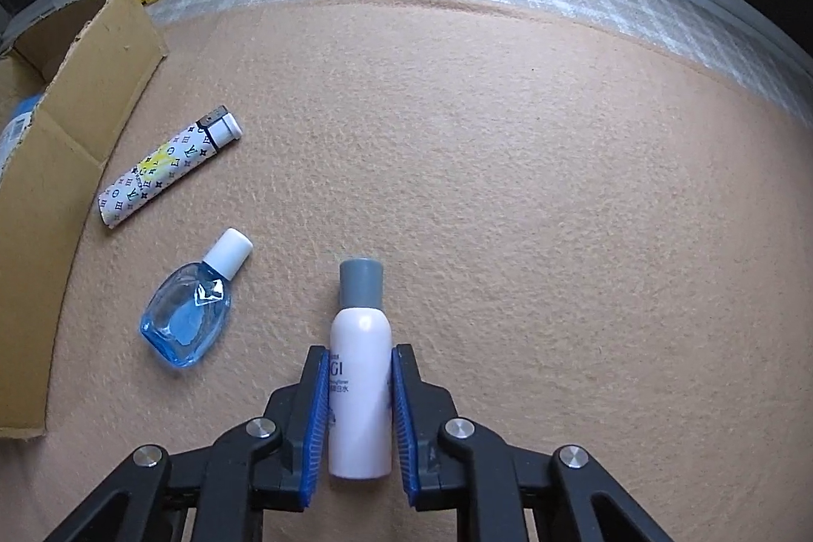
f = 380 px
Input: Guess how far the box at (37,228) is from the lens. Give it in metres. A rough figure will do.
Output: 0.12
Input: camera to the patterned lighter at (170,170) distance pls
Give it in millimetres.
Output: 154
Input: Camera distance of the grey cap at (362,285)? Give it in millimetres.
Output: 122
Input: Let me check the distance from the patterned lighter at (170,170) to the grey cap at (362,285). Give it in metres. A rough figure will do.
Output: 0.11
